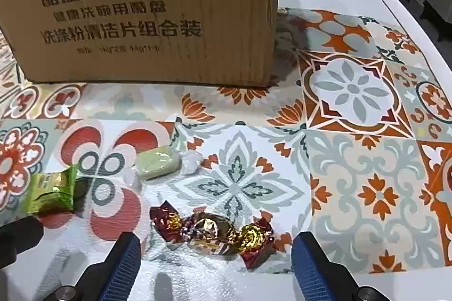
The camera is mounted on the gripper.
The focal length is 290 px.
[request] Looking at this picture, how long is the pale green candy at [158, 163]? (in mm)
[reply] Best guess, 28 millimetres.
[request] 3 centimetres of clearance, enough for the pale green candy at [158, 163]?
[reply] Yes
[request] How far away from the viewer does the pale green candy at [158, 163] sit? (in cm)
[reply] The pale green candy at [158, 163] sits about 17.5 centimetres away.
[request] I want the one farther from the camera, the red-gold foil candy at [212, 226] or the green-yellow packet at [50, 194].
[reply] My answer is the green-yellow packet.
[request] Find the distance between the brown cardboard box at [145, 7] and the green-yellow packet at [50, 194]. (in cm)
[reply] About 13.4 centimetres, straight-line.
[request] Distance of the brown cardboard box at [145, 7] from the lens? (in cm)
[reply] I'd say 16.7 centimetres.
